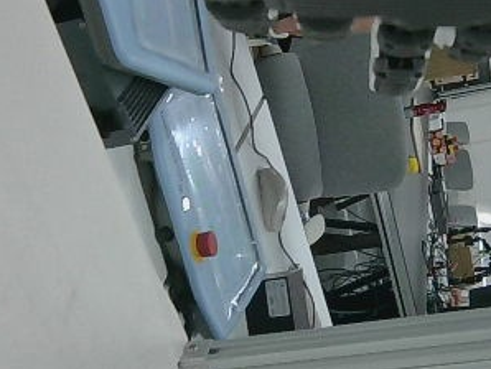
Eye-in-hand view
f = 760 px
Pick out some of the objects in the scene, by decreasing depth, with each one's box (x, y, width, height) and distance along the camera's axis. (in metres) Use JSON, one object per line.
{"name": "light blue plastic tray", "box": [148, 89, 116, 250], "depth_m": 0.900}
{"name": "red emergency stop button", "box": [194, 231, 25, 28], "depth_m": 0.860}

